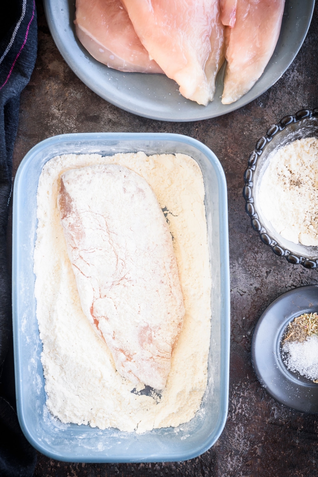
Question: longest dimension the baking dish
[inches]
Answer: It's 10.1 inches long.

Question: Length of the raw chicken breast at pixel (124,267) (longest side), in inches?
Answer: close to 7.2 inches

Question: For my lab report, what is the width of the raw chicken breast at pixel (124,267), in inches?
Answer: It measures about 3.1 inches.

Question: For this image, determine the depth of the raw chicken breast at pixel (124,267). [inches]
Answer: Around 12.4 inches.

